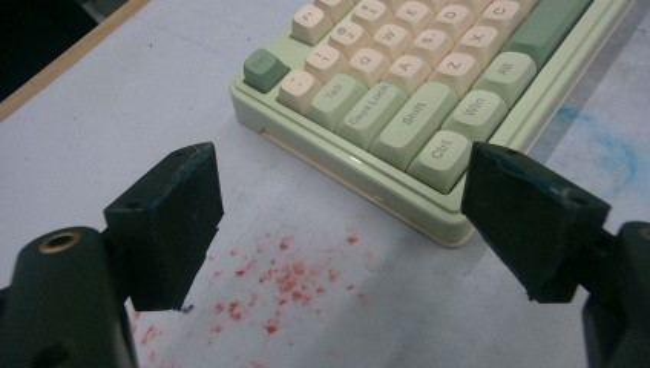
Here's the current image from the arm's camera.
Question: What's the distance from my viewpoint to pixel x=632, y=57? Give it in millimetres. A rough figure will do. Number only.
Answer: 153

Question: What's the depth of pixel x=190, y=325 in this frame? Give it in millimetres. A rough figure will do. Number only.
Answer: 149

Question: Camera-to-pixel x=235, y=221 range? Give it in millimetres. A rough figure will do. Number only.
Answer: 172

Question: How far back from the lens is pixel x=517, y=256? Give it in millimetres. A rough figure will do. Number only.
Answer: 82

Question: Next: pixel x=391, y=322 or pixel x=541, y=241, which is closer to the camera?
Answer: pixel x=541, y=241

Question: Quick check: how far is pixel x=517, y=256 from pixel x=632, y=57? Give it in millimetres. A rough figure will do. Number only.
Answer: 141

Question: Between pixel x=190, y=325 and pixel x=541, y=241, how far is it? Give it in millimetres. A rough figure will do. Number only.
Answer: 142

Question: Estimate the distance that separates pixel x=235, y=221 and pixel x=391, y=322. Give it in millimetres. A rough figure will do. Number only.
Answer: 91

